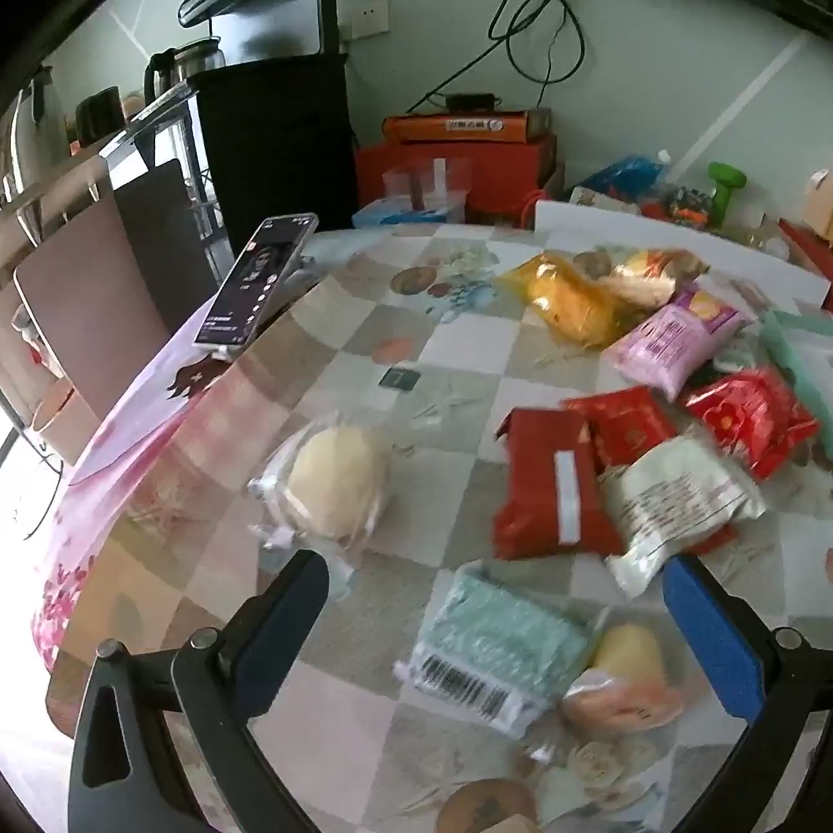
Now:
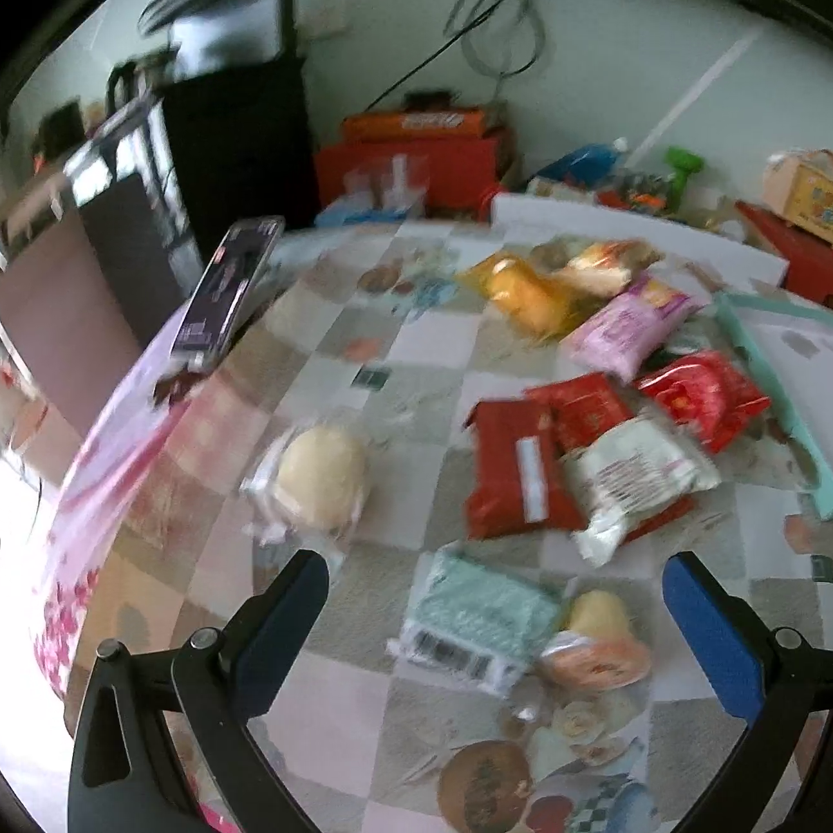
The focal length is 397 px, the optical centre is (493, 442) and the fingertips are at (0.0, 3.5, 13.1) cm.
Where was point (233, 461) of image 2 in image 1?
[246, 457]
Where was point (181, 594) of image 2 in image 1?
[180, 591]
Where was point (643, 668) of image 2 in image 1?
[672, 712]
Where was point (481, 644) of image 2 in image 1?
[498, 677]
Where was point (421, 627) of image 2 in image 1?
[433, 652]
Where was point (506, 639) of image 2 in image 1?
[527, 673]
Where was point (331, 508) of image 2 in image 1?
[343, 515]
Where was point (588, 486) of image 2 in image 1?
[629, 508]
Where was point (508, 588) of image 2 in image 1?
[533, 616]
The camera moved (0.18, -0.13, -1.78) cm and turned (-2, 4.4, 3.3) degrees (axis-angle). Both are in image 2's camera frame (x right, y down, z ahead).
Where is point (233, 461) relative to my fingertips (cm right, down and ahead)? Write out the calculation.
Same point in image 1: (246, 457)
Lens distortion: too large to triangulate
Depth by eye ≈ 20.8 cm
Right of the camera ≈ -16.1 cm
Down from the camera ≈ 1.2 cm
From the fingertips = (right, down, depth) - fingertips = (-16.1, 1.2, 20.8) - (0.0, 3.5, 13.1) = (-16.1, -2.3, 7.7) cm
If I closed now, would that point be between the fingertips? no
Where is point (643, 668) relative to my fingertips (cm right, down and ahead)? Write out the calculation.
Same point in image 1: (672, 712)
Lens distortion: too large to triangulate
Depth by eye ≈ 14.1 cm
Right of the camera ≈ 6.4 cm
Down from the camera ≈ 9.7 cm
From the fingertips = (right, down, depth) - fingertips = (6.4, 9.7, 14.1) - (0.0, 3.5, 13.1) = (6.4, 6.2, 1.0) cm
If I closed now, would that point be between the fingertips? no
